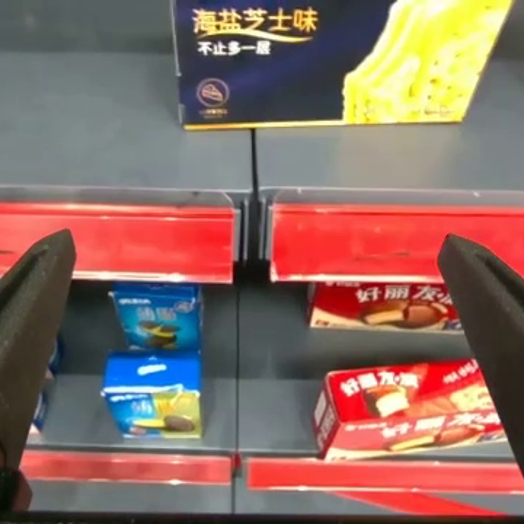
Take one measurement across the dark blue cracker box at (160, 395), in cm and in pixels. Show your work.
True size ≈ 9.7 cm
Endpoints: (102, 395), (200, 395)
Apparent size = 200 - 102 = 98 px
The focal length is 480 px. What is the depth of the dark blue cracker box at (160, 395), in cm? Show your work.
Depth = focal length × true size / apparent size = 480 × 9.7 / 98 = 47.5 cm
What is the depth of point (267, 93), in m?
0.268
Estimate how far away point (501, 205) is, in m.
0.246
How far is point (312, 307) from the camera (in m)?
0.631
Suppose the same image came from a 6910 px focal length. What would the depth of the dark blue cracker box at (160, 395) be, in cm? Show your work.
Depth = focal length × true size / apparent size = 6910 × 9.7 / 98 = 683.9 cm
